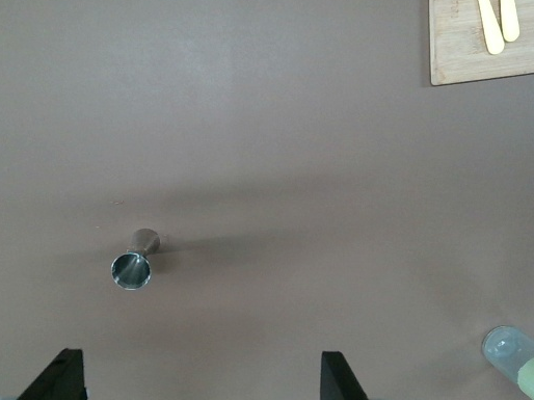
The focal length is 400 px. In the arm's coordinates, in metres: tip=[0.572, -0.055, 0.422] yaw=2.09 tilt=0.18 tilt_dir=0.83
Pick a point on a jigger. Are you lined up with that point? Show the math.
Jigger: at (130, 268)
Going straight down, the gripper lands at: (206, 172)
Offset right in the picture ≈ -0.098 m
Offset up in the picture ≈ -0.102 m
Picture right, in the arm's axes = (cos(yaw), sin(yaw)) = (cos(2.09), sin(2.09)) = (-0.496, 0.868)
Picture up, in the arm's axes = (-sin(yaw), cos(yaw)) = (-0.868, -0.496)
Move = offset right × picture right + offset up × picture up = -0.098 × (-0.496, 0.868) + (-0.102) × (-0.868, -0.496) = (0.137, -0.034) m
Target = tip + move = (0.572, -0.055) + (0.137, -0.034) = (0.709, -0.089) m
Distance to move = √(0.137² + (-0.034)²) = 0.141 m
Lined up (within 0.02 m)? 0.141 ≥ 0.02, so no
